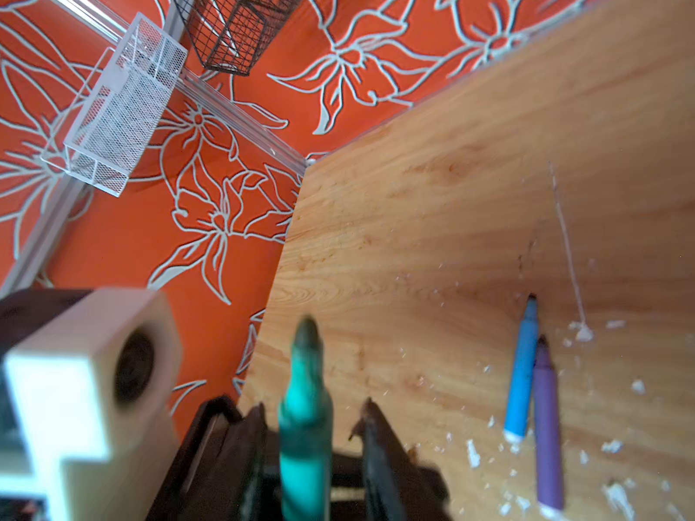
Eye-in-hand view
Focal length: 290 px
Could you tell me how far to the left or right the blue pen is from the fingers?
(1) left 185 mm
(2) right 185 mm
2

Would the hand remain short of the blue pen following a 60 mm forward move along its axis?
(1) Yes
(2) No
1

